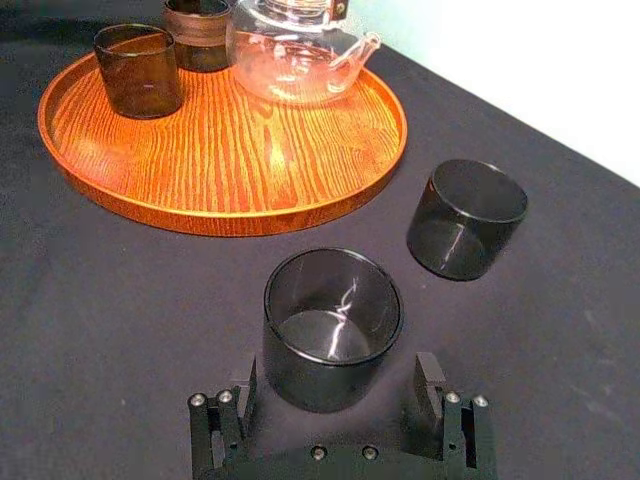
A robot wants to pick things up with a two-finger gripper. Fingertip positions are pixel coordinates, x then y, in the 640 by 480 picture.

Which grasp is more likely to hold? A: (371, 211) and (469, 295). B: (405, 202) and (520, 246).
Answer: B

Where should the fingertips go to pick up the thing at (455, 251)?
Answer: [[408, 192], [523, 245]]

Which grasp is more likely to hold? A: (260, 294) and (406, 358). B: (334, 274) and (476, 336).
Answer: A

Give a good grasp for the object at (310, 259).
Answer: [[247, 334], [395, 375]]

